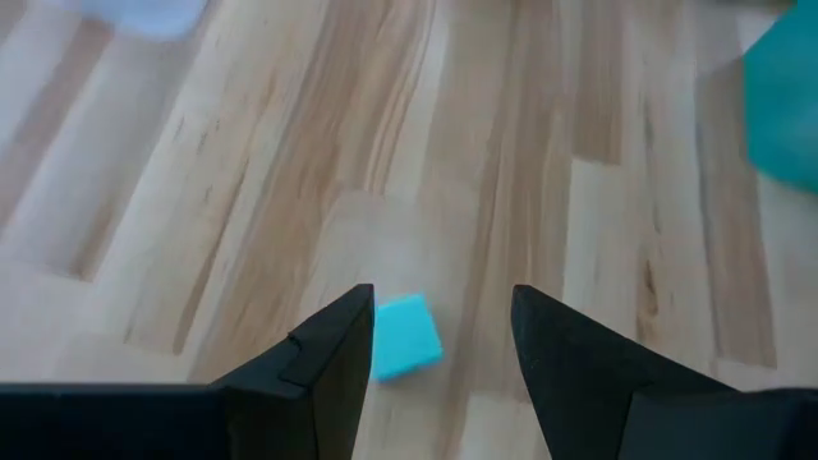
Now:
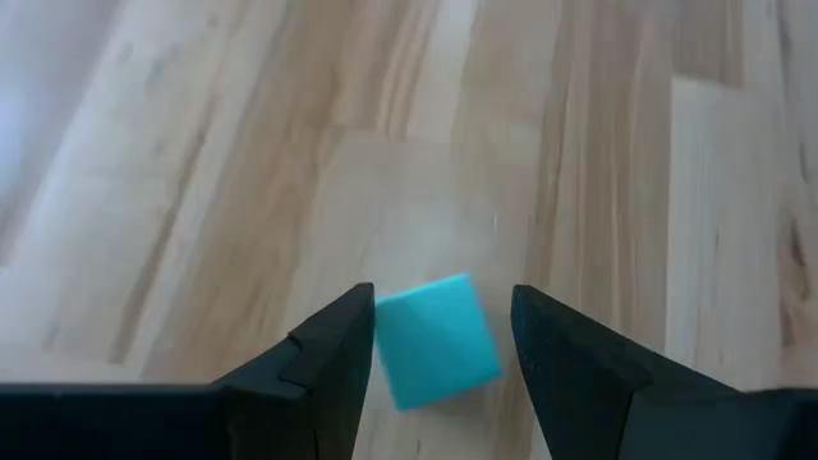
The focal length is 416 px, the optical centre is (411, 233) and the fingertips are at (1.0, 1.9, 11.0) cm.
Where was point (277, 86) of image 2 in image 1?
[293, 151]
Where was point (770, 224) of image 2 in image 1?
[632, 260]
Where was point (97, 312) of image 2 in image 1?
[161, 315]
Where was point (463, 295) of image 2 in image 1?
[423, 307]
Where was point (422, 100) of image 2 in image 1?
[397, 167]
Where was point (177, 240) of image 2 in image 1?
[220, 261]
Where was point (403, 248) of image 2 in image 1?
[381, 274]
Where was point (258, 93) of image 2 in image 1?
[279, 157]
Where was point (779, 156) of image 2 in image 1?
[640, 215]
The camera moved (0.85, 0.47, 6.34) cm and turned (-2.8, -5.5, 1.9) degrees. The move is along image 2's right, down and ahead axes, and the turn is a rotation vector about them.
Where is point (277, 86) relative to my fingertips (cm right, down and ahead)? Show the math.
Same point in image 1: (293, 151)
Lens distortion: small
Corrected for the turn = (293, 151) rotated by (2.8, 5.5, -1.9) degrees = (331, 135)
Disparity in x = 331 - 277 = 54 px
Pixels from centre = 331 - 411 = -80 px
Depth = (focal length × move right - pixels from centre × move ahead) / disparity = (416 × 0.85 - (-80) × 6.34) / 54 = (353.6 - (-507.2)) / 54 = 860.8 / 54 = 15.9 cm
Right of the camera = (x - centre x) × depth / focal length = (277 - 411) × 15.9 / 416 = -5.1 cm
Down from the camera = (y - centre y) × depth / focal length = (86 - 233) × 15.9 / 416 = -5.6 cm
From the fingertips = (right, down, depth) - fingertips = (-5.1, -5.6, 15.9) - (1.0, 1.9, 11.0) = (-6.1, -7.5, 4.9) cm
If I closed now, would that point be between the fingertips? no
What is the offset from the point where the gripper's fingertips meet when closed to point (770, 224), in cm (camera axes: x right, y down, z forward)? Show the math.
Same point in image 1: (632, 260)
Lens distortion: small
Corrected for the turn = (632, 260) rotated by (2.8, 5.5, -1.9) degrees = (686, 232)
Disparity in x = 686 - 770 = -84 px
Pixels from centre = 686 - 411 = 275 px
Depth = (focal length × move right - pixels from centre × move ahead) / disparity = (416 × 0.85 - 275 × 6.34) / (-84) = (353.6 - 1743.5) / (-84) = -1389.9 / (-84) = 16.5 cm
Right of the camera ≈ 14.4 cm
Down from the camera ≈ -0.4 cm
From the fingertips = (right, down, depth) - fingertips = (14.4, -0.4, 16.5) - (1.0, 1.9, 11.0) = (13.4, -2.3, 5.5) cm
If I closed now, would that point be between the fingertips? no
